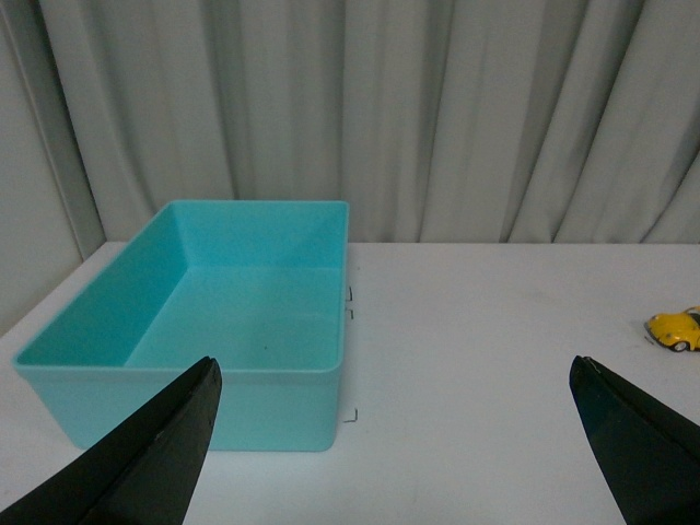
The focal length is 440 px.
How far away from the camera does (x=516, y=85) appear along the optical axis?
0.543 metres

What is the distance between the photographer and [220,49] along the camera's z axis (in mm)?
525

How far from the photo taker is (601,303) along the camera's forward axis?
0.581m

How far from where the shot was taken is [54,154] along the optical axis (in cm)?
54.7

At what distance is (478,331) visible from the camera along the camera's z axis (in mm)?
521

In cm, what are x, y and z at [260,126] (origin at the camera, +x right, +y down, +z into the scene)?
(-11.6, -18.5, 56.6)

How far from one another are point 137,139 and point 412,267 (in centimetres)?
42.2

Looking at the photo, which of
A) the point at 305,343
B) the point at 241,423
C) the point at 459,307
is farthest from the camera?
the point at 459,307

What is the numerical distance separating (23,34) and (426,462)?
2.051 ft

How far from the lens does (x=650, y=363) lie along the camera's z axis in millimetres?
479

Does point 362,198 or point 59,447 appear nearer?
point 59,447

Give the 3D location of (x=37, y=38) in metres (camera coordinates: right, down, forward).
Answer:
(-0.370, -0.273, 0.514)

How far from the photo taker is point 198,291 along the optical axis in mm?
579

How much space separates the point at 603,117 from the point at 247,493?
1.951ft

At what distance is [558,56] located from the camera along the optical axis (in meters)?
0.536

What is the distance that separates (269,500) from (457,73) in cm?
49.4

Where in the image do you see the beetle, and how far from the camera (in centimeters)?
(675, 329), 47.8 centimeters

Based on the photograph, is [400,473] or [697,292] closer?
[400,473]
